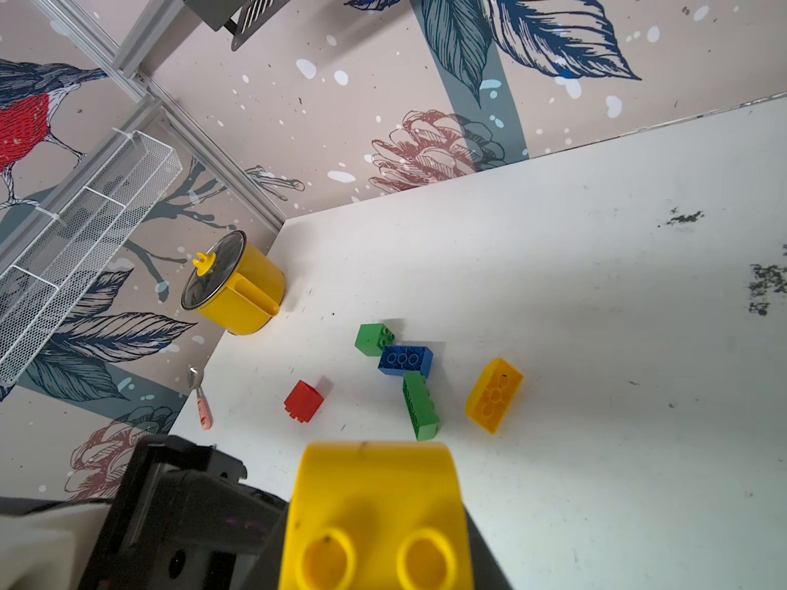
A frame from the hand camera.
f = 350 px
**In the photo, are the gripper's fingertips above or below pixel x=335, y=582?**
In the photo, the gripper's fingertips are above pixel x=335, y=582.

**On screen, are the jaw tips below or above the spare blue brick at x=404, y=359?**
In the photo, the jaw tips are below the spare blue brick at x=404, y=359.

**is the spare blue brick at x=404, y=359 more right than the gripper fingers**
yes

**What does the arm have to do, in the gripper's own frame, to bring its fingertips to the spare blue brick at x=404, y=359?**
Measured from the fingertips in the tool frame, the spare blue brick at x=404, y=359 lies 3.4 centimeters right, 15.9 centimeters down and 29.5 centimeters forward.

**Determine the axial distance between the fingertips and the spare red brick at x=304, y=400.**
The spare red brick at x=304, y=400: 31.2 centimeters.

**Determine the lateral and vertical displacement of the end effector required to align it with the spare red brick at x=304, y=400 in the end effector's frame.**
The in-plane displacement from the gripper axis to the spare red brick at x=304, y=400 amounts to 10.1 centimeters left and 23.7 centimeters down.

